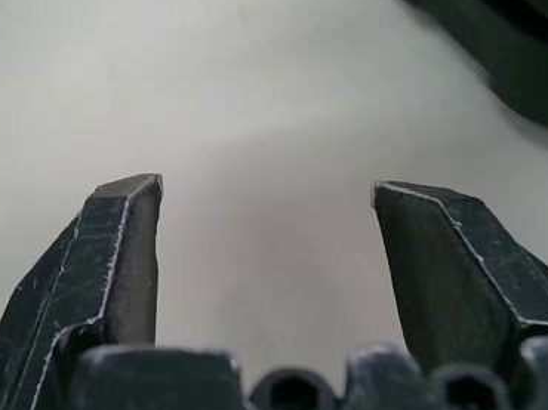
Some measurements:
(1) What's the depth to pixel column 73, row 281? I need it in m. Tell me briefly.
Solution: 0.065 metres from the camera.
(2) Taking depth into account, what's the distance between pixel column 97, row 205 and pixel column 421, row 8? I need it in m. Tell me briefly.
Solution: Looks like 0.116 metres.
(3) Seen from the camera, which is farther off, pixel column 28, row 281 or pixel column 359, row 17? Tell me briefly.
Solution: Farther: pixel column 359, row 17
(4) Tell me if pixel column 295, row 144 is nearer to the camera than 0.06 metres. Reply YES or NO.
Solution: NO
